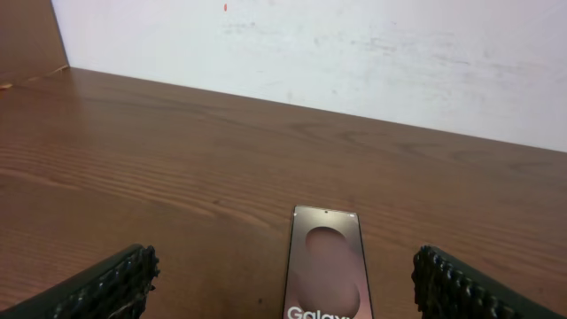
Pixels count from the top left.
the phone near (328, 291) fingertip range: 18.1 centimetres
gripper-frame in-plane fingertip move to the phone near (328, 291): 3.8 centimetres to the right and 14.3 centimetres down
